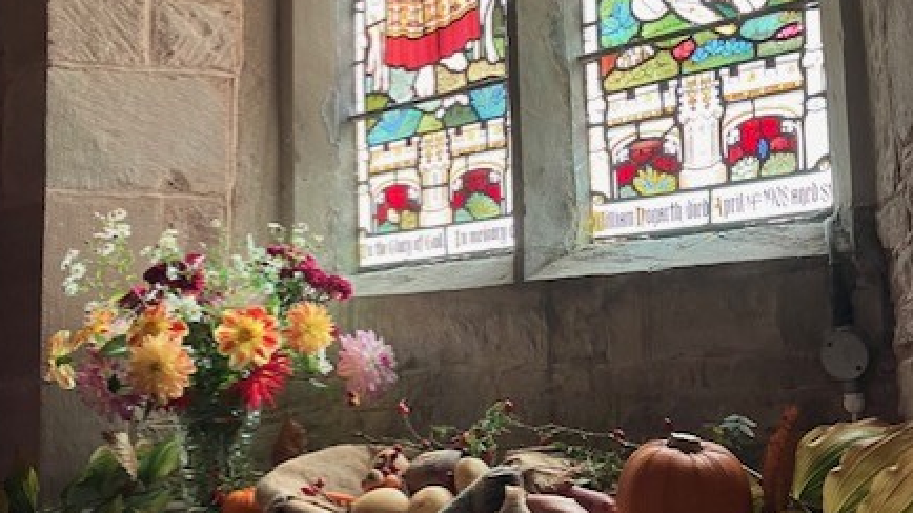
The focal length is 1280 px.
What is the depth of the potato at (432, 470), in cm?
233.8
